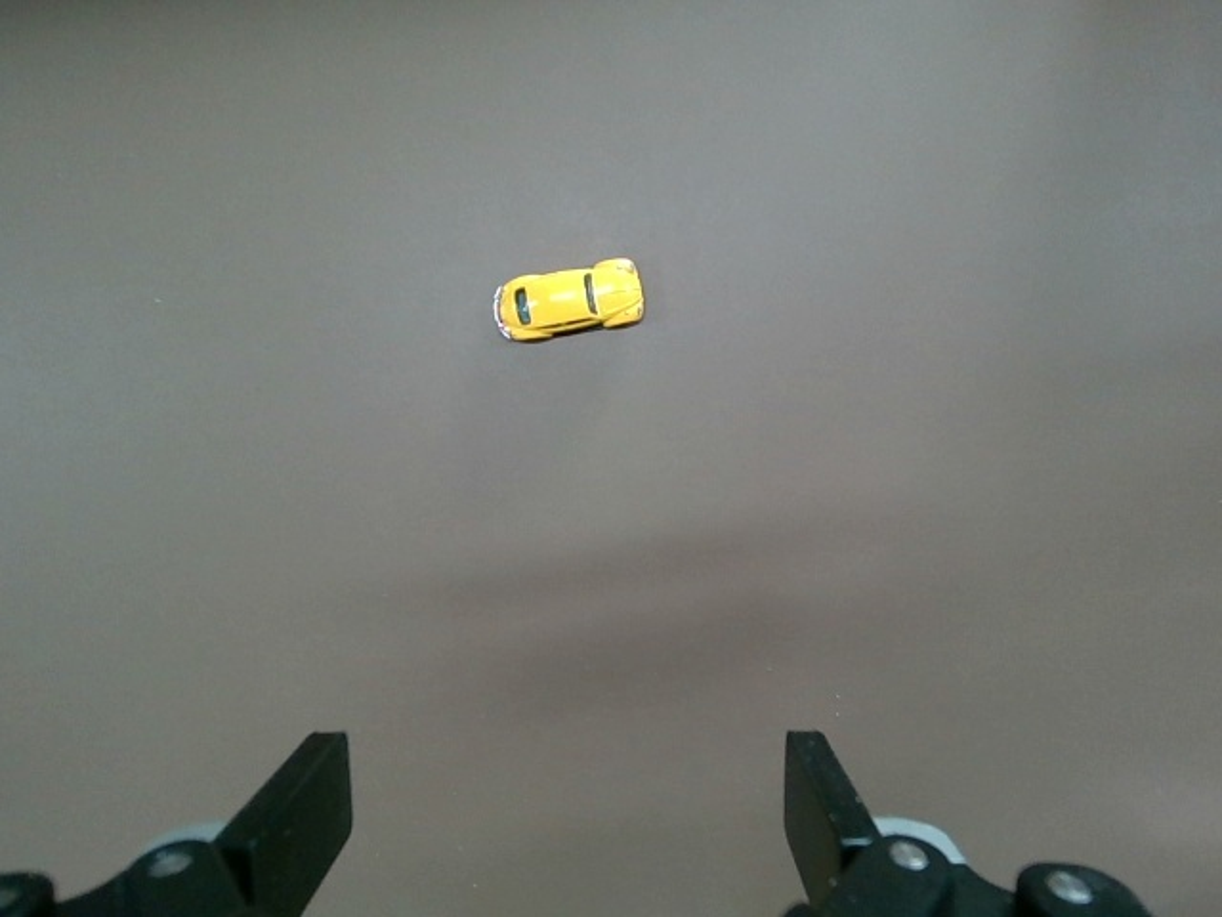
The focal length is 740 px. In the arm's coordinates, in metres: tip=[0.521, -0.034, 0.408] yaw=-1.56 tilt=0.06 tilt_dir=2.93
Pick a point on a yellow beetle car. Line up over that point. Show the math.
Yellow beetle car: at (537, 306)
Where the gripper would land: (611, 467)
Gap right in the picture: about -0.050 m
Gap up in the picture: about 0.122 m
Picture right, in the arm's axes = (cos(yaw), sin(yaw)) = (cos(-1.56), sin(-1.56)) = (0.011, -1.000)
Picture up, in the arm's axes = (-sin(yaw), cos(yaw)) = (1.000, 0.011)
Move = gap right * picture right + gap up * picture up = -0.050 * (0.011, -1.000) + 0.122 * (1.000, 0.011) = (0.121, 0.051) m
Target = tip + move = (0.521, -0.034) + (0.121, 0.051) = (0.642, 0.017) m
Length of the move = sqrt(0.121^2 + 0.051^2) = 0.131 m
Lined up to begin with (within 0.02 m)? 0.131 >= 0.02, so no
